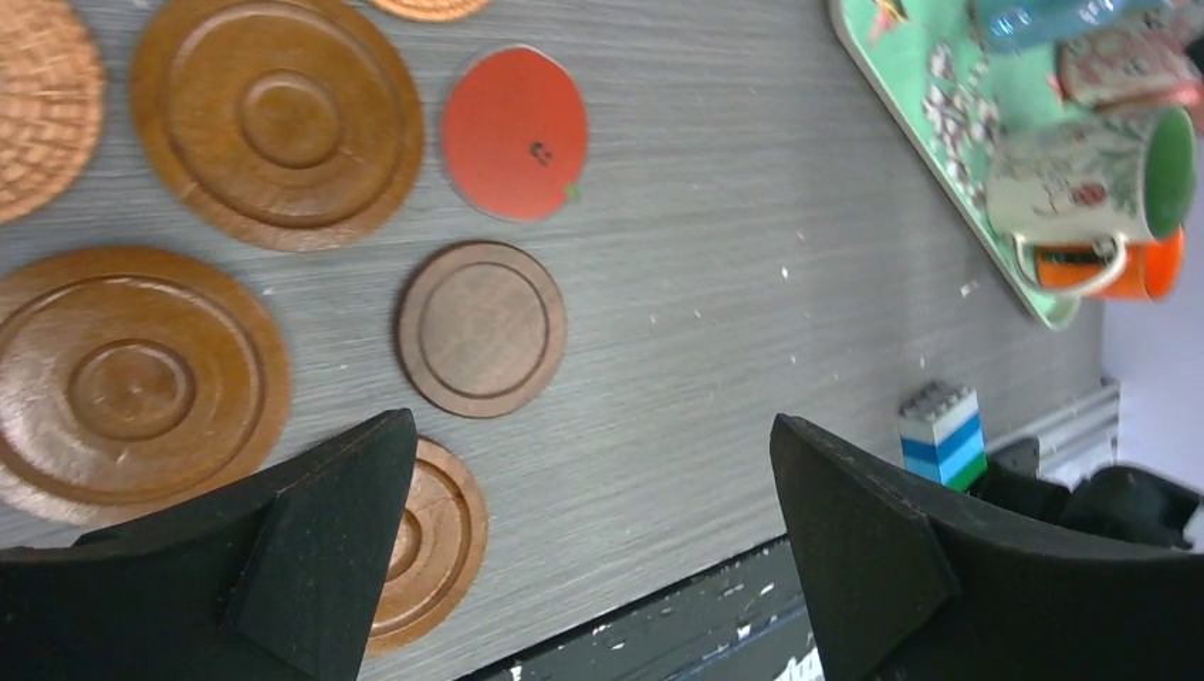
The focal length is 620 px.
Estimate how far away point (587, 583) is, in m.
0.365
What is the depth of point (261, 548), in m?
0.082
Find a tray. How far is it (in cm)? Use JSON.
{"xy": [959, 92], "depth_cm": 49.7}
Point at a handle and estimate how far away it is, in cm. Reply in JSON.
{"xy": [1113, 270], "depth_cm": 48.0}
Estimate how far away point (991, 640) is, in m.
0.066
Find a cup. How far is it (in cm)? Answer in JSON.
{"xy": [1092, 176], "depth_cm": 46.2}
